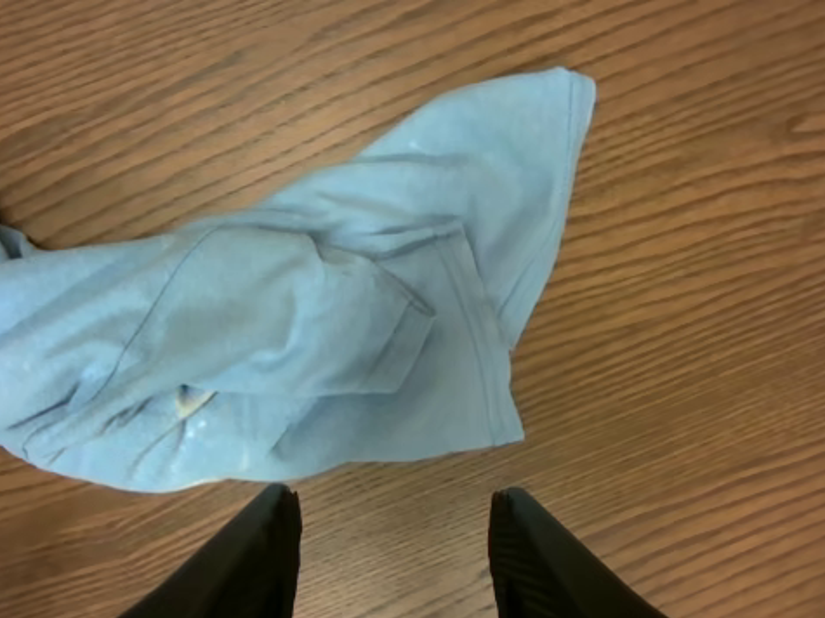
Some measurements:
Q1. Is the cloth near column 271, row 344 beyond where the jaws end up after a 29 cm advance along their pointing direction? Yes or no?
A1. no

Q2. I need to line up with the cloth. How far sideways? Round it.
A2. 5 cm to the left or so.

